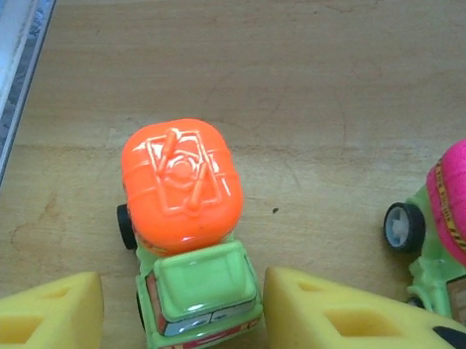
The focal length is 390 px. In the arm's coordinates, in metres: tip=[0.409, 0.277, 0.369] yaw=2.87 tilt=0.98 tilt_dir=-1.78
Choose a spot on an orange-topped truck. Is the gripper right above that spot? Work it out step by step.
Orange-topped truck: pixel (183, 220)
Going straight down, the gripper lands at: (183, 287)
Error right in the image ≈ 0.003 m
Error up in the image ≈ 0.009 m
Image right, in the arm's axes = (cos(yaw), sin(yaw)) = (cos(2.87), sin(2.87)) = (-0.963, 0.268)
Image up, in the arm's axes = (-sin(yaw), cos(yaw)) = (-0.268, -0.963)
Move = error right * image right + error up * image up = 0.003 * (-0.963, 0.268) + 0.009 * (-0.268, -0.963) = (-0.005, -0.008) m
New position = tip + move = (0.409, 0.277) + (-0.005, -0.008) = (0.404, 0.269) m
Distance to move = sqrt((-0.005)^2 + (-0.008)^2) = 0.009 m
Lined up (within 0.02 m)? 0.009 < 0.02, so yes
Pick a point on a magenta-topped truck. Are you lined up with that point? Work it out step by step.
Magenta-topped truck: pixel (458, 219)
Going straight down, the gripper lands at: (183, 287)
Error right in the image ≈ 0.060 m
Error up in the image ≈ 0.008 m
Image right, in the arm's axes = (cos(yaw), sin(yaw)) = (cos(2.87), sin(2.87)) = (-0.963, 0.268)
Image up, in the arm's axes = (-sin(yaw), cos(yaw)) = (-0.268, -0.963)
Move = error right * image right + error up * image up = 0.060 * (-0.963, 0.268) + 0.008 * (-0.268, -0.963) = (-0.060, 0.008) m
New position = tip + move = (0.409, 0.277) + (-0.060, 0.008) = (0.349, 0.285) m
Distance to move = sqrt((-0.060)^2 + 0.008^2) = 0.061 m
Lined up (within 0.02 m)? 0.061 >= 0.02, so no
